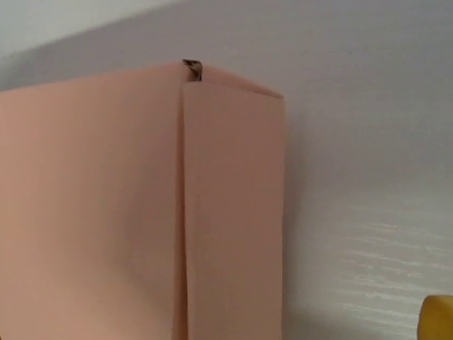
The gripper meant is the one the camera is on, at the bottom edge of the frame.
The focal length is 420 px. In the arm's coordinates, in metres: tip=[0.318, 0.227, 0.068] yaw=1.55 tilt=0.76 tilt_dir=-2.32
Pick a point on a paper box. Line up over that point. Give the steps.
Paper box: pixel (120, 249)
Spot straight below the gripper: (204, 321)
Offset right in the picture ≈ -0.022 m
Offset up in the picture ≈ 0.015 m
Picture right, in the arm's axes = (cos(yaw), sin(yaw)) = (cos(1.55), sin(1.55)) = (0.021, 1.000)
Picture up, in the arm's axes = (-sin(yaw), cos(yaw)) = (-1.000, 0.021)
Move = offset right × picture right + offset up × picture up = -0.022 × (0.021, 1.000) + 0.015 × (-1.000, 0.021) = (-0.015, -0.022) m
Target = tip + move = (0.318, 0.227) + (-0.015, -0.022) = (0.303, 0.205) m
Length of the move = √((-0.015)² + (-0.022)²) = 0.027 m
Already lined up (within 0.02 m)? 0.027 ≥ 0.02, so no
